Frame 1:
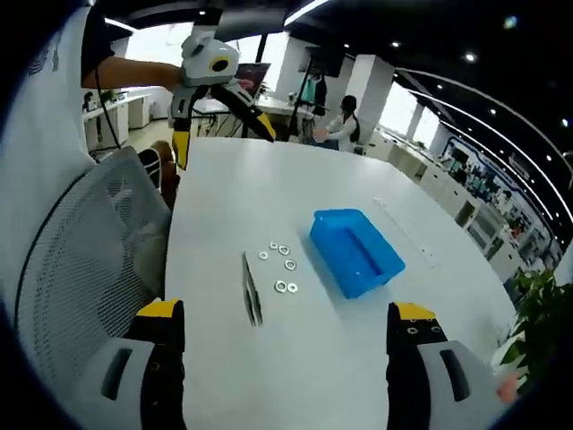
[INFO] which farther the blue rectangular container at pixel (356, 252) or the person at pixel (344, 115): the person
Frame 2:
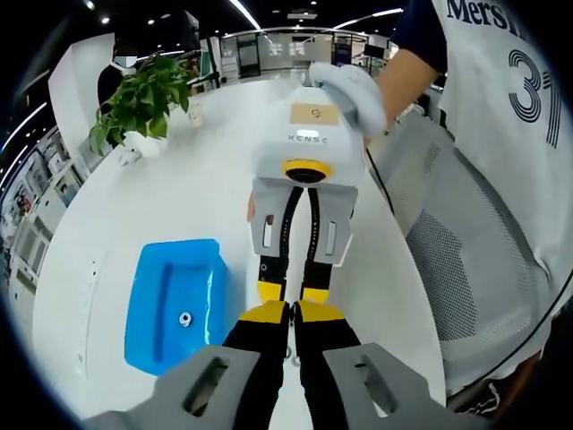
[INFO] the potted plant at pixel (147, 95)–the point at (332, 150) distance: 20.7 inches
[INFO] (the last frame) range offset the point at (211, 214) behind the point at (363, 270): 3.1 inches
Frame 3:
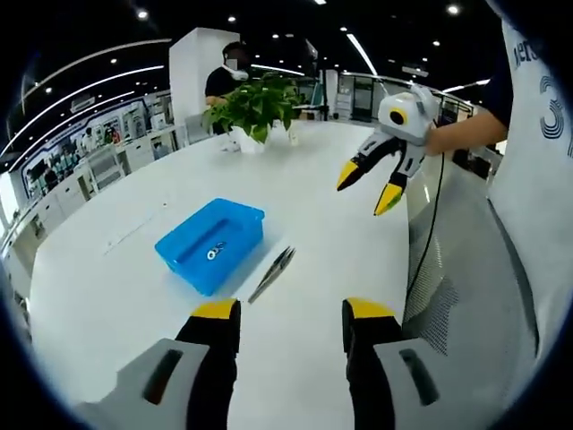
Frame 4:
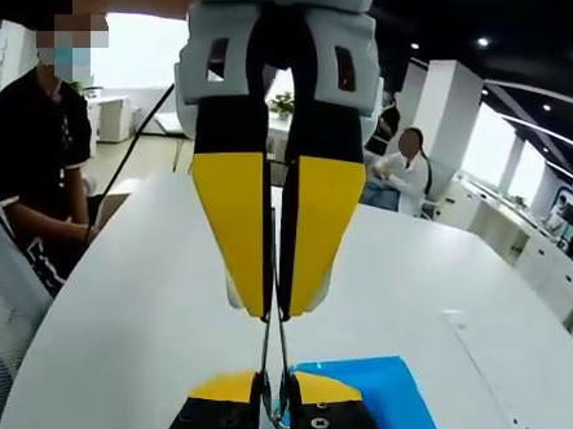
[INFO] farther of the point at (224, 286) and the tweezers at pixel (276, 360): the point at (224, 286)
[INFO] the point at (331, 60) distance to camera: 3.6 inches
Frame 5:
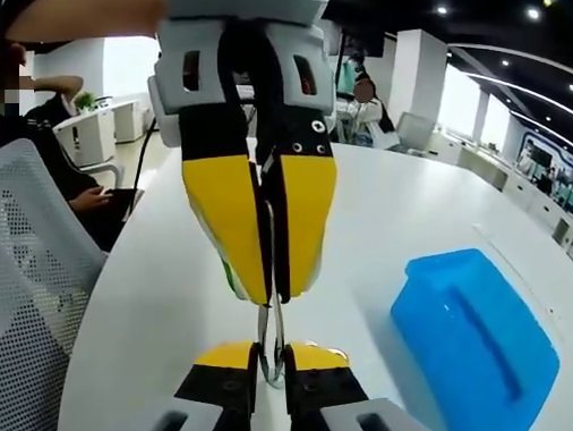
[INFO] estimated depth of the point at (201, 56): 3.1 inches
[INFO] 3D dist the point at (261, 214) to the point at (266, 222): 0.2 inches
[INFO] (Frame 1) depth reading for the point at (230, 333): 7.7 inches
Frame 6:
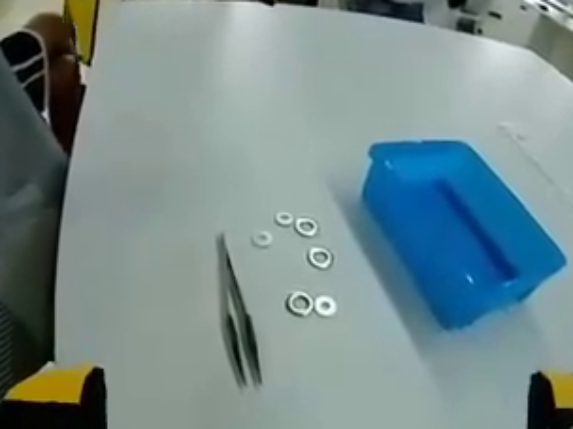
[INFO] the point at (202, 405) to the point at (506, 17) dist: 142.7 inches
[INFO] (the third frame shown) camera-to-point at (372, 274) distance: 10.7 inches
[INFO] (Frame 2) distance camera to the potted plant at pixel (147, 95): 12.1 inches
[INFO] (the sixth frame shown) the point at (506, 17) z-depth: 107.3 inches
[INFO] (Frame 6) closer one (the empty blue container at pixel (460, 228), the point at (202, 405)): the point at (202, 405)
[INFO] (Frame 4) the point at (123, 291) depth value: 11.0 inches
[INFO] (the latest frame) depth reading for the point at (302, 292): 11.1 inches
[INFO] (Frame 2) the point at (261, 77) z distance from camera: 188.4 inches
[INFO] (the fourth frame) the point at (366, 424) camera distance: 2.3 inches
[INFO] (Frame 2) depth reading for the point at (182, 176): 15.6 inches
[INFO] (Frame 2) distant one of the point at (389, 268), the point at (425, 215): the point at (425, 215)
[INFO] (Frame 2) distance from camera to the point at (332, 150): 3.5 inches
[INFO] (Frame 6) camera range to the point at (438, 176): 15.5 inches
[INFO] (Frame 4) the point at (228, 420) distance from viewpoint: 2.4 inches
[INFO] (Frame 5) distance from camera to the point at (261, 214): 2.9 inches
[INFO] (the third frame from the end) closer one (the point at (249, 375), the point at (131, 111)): the point at (249, 375)
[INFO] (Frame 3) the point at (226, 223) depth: 14.9 inches
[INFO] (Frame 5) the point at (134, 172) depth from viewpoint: 87.3 inches
